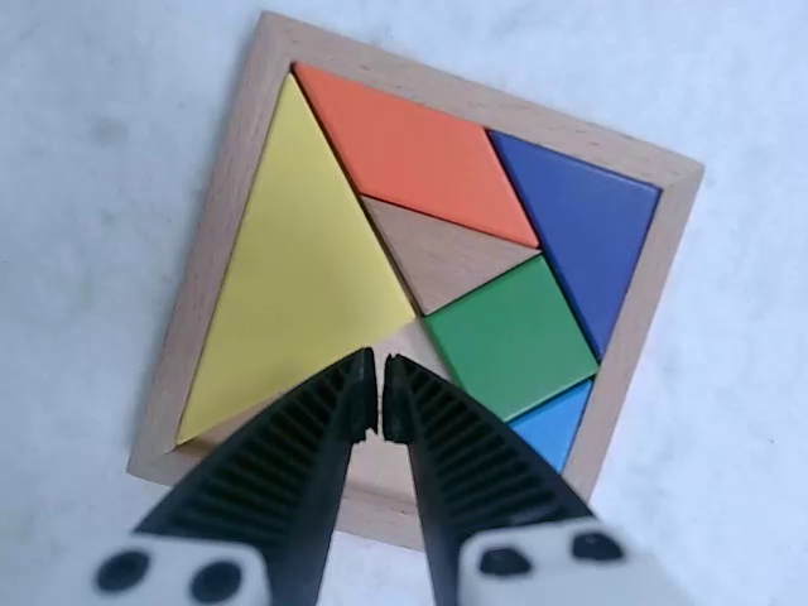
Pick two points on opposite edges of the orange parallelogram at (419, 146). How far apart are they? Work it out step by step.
Real span ~ 2.7 cm
Edge pixels: (399, 206), (433, 109)
Apparent span = sqrt((433 - 399)**2 + (206 - 109)**2) = 103 px
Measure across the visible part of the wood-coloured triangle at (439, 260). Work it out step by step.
Real span ~ 2.4 cm
Edge pixels: (424, 311), (451, 224)
Apparent span = sqrt((451 - 424)**2 + (311 - 224)**2) = 91 px
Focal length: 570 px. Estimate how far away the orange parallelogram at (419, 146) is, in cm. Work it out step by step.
Distance = focal length * real span / apparent span = 570 * 2.7 / 103 = 14.9 cm
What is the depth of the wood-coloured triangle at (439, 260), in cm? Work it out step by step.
Distance = focal length * real span / apparent span = 570 * 2.4 / 91 = 15.0 cm
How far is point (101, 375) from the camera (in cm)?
15.5
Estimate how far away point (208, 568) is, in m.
0.07
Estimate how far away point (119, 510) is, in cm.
15.5
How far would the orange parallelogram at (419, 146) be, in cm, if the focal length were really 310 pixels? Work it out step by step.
Distance = focal length * real span / apparent span = 310 * 2.7 / 103 = 8.1 cm
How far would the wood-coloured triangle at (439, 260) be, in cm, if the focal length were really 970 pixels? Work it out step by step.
Distance = focal length * real span / apparent span = 970 * 2.4 / 91 = 25.6 cm
